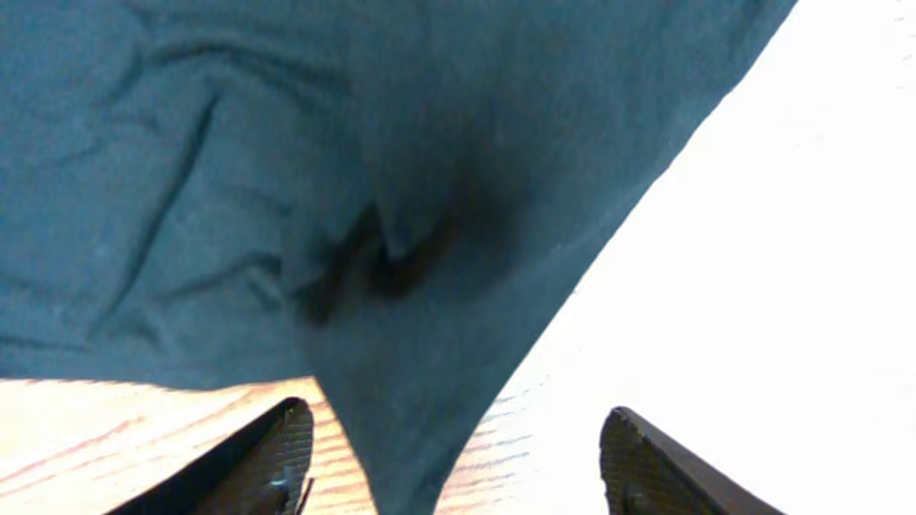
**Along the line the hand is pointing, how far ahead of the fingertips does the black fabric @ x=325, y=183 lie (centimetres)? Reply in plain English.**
The approach depth from the fingertips to the black fabric @ x=325, y=183 is about 8.8 centimetres.

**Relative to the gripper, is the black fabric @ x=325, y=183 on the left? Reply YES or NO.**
YES

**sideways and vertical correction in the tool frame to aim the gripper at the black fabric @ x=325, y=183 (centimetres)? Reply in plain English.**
To line the gripper up with the black fabric @ x=325, y=183 in its own frame, it should move 4.7 centimetres left and 2.4 centimetres up.

